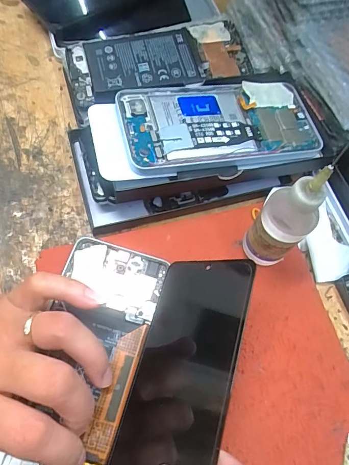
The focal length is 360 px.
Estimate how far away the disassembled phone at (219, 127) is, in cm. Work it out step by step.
Edge pixels: (123, 136), (312, 120)
Real size parallel to the image plane ≈ 14.7 cm
Size in pixels = sqrt((312 - 123)^2 + (136 - 120)^2) = 190 px
Distance from the camera = focal length * real size / size in pixels = 360 * 14.7 / 190 = 27.9 cm
